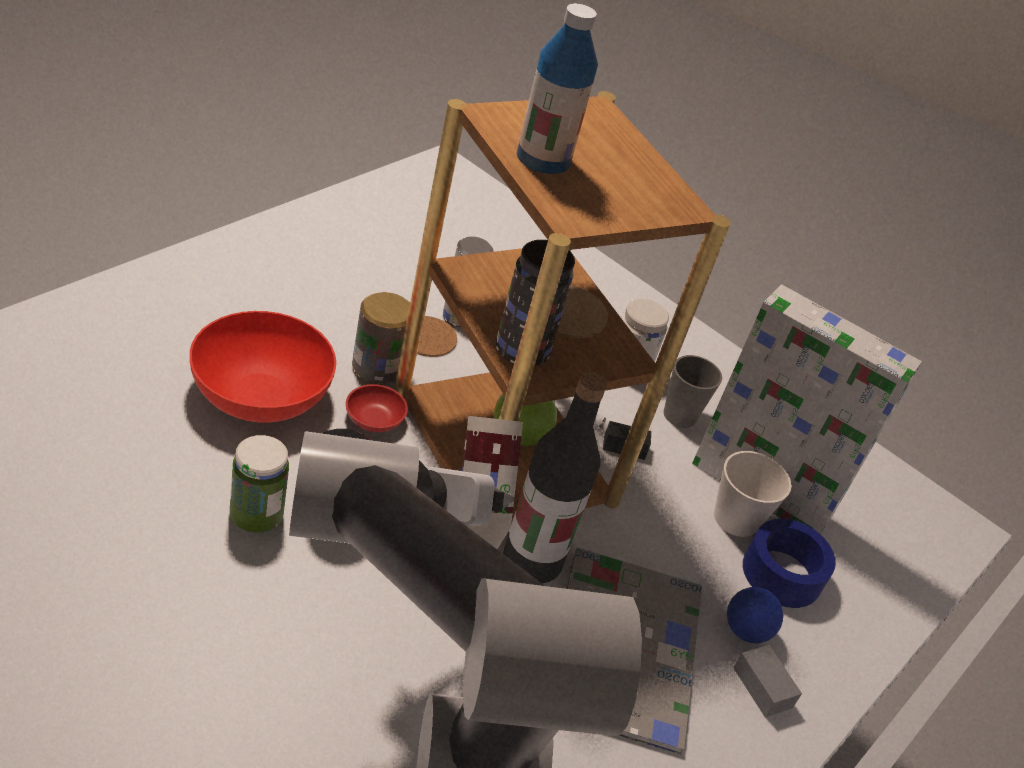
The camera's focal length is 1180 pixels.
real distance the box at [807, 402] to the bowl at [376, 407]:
1.9 ft
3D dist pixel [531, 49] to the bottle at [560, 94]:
9.6 ft
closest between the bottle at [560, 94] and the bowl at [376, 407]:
the bottle
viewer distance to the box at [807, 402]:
4.9 ft
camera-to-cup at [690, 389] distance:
5.4 ft
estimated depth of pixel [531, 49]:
13.1 ft
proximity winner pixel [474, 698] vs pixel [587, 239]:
pixel [474, 698]
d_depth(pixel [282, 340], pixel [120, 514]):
0.7 ft
